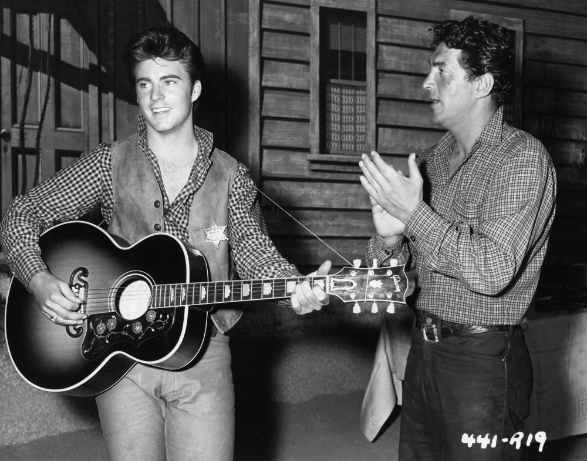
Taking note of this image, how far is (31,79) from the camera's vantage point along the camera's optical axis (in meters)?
5.10

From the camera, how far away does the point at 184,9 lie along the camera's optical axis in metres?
5.21

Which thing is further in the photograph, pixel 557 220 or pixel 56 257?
pixel 557 220

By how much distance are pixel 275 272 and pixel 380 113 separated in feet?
13.1

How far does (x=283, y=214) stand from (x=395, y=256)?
3.02m

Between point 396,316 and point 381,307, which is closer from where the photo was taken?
point 396,316

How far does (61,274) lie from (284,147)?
329cm

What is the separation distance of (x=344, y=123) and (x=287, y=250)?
1.32 metres

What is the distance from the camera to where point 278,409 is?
17.4ft

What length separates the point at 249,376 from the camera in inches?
211

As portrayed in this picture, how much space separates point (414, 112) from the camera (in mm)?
6137

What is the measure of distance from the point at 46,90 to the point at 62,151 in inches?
19.5

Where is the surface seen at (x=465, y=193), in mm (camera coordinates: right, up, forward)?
(678, 144, 2523)

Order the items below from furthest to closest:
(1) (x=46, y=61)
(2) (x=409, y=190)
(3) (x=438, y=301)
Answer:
1. (1) (x=46, y=61)
2. (3) (x=438, y=301)
3. (2) (x=409, y=190)

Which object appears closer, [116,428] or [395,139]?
[116,428]

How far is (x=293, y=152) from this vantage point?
18.5 ft

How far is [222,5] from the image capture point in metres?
5.31

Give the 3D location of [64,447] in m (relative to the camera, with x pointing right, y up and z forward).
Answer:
(-1.59, -1.50, 4.45)

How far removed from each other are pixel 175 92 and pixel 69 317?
3.06ft

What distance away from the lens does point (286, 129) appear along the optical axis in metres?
5.61

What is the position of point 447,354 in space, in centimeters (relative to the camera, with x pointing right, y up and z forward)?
(59, -48, 247)

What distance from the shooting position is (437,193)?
2744 mm

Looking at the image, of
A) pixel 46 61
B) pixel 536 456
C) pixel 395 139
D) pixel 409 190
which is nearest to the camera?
pixel 409 190
